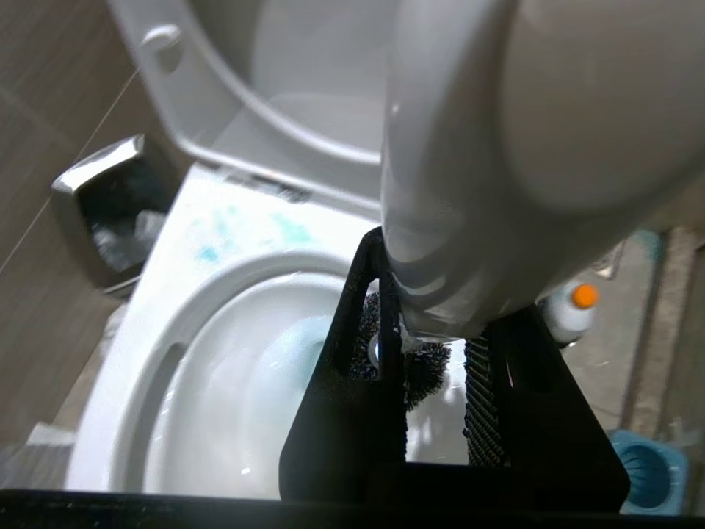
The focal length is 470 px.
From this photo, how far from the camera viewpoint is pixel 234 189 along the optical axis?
53.6 centimetres

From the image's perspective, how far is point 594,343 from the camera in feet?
2.747

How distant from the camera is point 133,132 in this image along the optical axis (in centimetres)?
83.7

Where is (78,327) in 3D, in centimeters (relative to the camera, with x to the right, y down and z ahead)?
(-49.6, 11.4, 88.7)

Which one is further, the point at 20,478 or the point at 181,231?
the point at 20,478

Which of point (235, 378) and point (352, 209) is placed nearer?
point (352, 209)

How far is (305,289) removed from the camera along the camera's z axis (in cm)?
57.9

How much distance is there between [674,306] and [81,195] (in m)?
0.986

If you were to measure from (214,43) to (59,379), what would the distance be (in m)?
0.769

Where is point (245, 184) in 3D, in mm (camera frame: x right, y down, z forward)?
(-117, -89, 530)

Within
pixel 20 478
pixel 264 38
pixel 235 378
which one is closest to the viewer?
pixel 264 38

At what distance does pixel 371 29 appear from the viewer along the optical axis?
0.326m

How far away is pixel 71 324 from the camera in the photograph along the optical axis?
0.868m

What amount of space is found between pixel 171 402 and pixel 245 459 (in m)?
0.121

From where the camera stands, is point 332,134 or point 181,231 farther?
point 181,231

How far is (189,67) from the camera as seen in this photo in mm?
398

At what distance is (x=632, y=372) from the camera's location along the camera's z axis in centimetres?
80.6

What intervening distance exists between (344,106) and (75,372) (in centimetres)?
80.4

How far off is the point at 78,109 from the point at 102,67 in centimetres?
7.5

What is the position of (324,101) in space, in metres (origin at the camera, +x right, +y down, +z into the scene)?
(-0.023, -0.137, 0.398)

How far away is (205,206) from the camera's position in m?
0.536

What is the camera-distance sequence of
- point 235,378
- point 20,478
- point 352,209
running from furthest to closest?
point 20,478, point 235,378, point 352,209

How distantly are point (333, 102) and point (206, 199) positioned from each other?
8.37 inches
